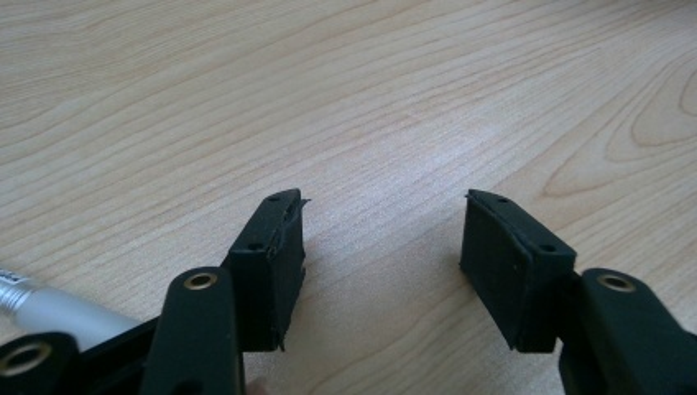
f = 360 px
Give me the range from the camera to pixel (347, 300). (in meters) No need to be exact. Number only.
0.10
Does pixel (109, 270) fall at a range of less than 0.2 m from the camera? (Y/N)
Y
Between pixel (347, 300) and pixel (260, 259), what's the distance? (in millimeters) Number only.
43
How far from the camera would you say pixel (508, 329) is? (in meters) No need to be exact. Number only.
0.07
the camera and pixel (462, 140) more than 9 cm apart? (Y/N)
Y
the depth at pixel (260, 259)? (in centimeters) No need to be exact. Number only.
7
